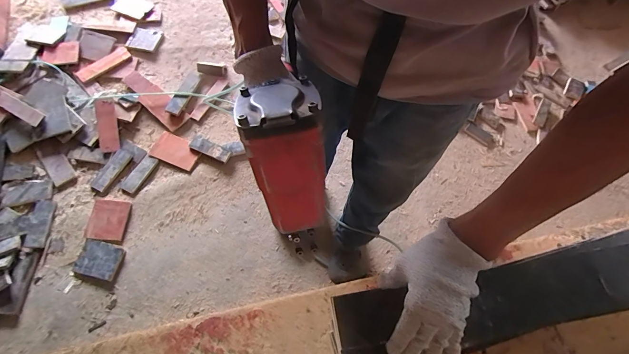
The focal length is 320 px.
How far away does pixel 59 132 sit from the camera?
1.386 m

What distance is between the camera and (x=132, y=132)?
1.449m

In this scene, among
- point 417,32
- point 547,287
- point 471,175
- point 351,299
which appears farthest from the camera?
point 471,175

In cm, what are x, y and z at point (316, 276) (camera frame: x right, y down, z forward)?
(0.8, 38.1, 121.7)

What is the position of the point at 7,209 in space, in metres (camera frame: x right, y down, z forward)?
(-1.138, 0.121, 1.181)

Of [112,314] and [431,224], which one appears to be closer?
[112,314]

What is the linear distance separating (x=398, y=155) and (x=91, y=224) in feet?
3.869

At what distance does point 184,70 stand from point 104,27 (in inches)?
21.83

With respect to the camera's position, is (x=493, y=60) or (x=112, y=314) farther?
(x=112, y=314)

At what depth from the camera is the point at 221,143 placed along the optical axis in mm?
1427

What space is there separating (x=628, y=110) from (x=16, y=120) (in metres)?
1.862

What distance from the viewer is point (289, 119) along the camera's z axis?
0.253 m

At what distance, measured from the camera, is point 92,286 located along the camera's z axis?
45.21 inches

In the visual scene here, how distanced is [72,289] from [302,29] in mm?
1252

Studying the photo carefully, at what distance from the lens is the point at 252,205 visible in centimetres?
130.7

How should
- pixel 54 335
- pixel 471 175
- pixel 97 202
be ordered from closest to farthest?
pixel 54 335
pixel 97 202
pixel 471 175

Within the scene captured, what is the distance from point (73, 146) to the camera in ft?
4.455

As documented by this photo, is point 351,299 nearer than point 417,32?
No

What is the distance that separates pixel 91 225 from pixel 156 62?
2.890ft

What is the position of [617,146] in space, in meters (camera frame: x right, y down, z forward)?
(0.275, -0.028, 0.289)

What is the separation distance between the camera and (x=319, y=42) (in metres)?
0.437

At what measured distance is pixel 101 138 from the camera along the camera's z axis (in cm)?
138.4

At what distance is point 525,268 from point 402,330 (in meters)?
0.222
